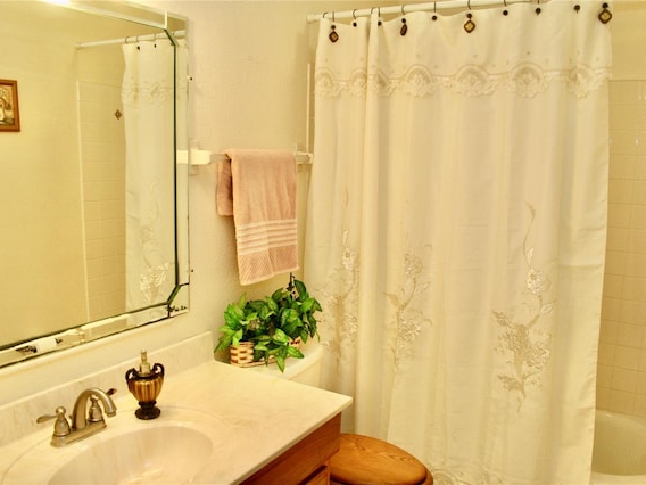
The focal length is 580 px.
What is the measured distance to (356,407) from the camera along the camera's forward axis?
85.3 inches

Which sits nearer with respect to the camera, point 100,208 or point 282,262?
point 100,208

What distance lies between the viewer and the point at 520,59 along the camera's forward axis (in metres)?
1.78

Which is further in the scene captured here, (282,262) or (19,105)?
(282,262)

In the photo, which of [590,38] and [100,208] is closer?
[100,208]

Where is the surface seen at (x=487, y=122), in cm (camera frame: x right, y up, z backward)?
(53, 39, -186)

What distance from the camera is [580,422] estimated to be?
1.84 m

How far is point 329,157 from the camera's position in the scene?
211 centimetres

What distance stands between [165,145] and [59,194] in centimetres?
37

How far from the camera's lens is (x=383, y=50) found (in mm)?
1987

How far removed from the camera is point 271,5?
6.46 ft

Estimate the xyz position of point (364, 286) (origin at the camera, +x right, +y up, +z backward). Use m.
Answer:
(0.15, -0.16, -2.05)

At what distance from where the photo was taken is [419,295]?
2005 millimetres

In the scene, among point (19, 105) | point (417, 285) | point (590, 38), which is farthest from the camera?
point (417, 285)

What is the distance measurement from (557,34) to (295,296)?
121 cm

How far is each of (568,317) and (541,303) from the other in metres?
0.11

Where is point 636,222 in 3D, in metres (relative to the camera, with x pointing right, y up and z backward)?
(1.35, 0.09, -2.49)

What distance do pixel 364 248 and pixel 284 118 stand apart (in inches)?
21.7

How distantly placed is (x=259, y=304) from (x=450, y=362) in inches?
26.6

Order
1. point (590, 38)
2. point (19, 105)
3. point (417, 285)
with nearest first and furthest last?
point (19, 105), point (590, 38), point (417, 285)

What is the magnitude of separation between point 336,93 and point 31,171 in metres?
1.13

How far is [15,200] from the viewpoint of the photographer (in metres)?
1.24

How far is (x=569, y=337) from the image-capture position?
6.03 feet
